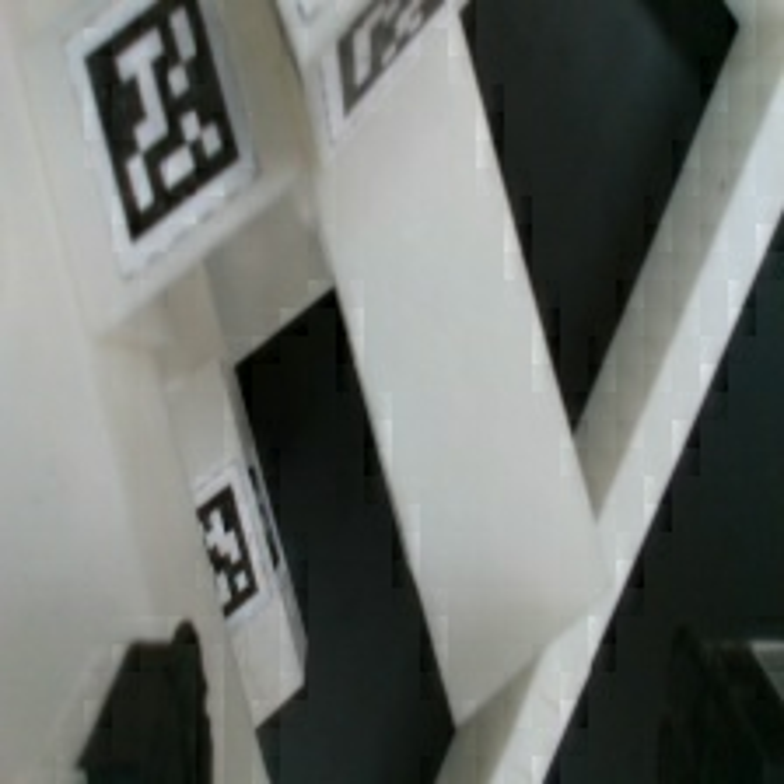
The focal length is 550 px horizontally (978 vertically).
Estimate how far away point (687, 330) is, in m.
0.199
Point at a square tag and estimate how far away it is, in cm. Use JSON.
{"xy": [166, 124], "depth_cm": 9.2}
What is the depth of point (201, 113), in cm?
9.2
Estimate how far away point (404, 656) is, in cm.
23.4
